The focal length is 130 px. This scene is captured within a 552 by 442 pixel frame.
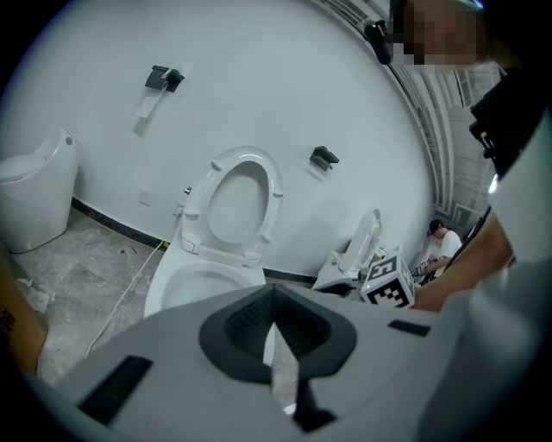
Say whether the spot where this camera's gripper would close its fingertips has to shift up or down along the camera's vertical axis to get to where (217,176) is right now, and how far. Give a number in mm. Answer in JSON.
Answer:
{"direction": "up", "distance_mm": 207}

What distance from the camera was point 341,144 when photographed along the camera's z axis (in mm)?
873

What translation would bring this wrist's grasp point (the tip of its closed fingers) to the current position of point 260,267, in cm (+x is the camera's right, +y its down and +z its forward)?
(-7.6, 15.4, 45.1)

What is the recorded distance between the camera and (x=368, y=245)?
100.2cm

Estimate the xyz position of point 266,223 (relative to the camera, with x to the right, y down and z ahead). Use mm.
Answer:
(-36, 9, 507)

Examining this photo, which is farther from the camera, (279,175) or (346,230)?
(346,230)

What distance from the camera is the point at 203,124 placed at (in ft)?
1.922

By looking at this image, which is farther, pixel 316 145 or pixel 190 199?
pixel 316 145

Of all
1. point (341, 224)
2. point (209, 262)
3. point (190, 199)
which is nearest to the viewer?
point (190, 199)

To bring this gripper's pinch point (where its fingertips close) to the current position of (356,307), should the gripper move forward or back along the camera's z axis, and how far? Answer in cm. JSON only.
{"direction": "back", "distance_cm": 5.2}

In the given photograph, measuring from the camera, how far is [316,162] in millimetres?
860

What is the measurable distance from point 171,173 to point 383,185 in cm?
189.3

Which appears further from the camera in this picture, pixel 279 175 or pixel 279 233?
pixel 279 233

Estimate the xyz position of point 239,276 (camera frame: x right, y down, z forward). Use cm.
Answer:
(-13.7, 21.3, 46.2)

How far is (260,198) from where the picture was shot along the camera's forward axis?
0.529m

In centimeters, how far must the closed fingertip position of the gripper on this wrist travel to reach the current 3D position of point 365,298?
14.6

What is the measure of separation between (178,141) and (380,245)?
2429mm

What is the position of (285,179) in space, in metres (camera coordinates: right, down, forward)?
(0.066, -0.283, 0.857)

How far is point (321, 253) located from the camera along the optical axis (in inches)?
47.88

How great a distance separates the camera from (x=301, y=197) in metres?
0.942

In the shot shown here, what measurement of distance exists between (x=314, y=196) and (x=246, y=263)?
28.51 inches

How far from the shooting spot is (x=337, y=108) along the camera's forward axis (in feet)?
2.472

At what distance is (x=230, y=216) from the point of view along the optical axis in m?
0.511

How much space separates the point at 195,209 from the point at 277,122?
2.334ft

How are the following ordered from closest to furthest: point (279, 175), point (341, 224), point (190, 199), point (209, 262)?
point (190, 199) < point (209, 262) < point (279, 175) < point (341, 224)

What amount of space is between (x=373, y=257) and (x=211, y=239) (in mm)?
1334

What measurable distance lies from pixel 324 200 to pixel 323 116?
2.118 ft
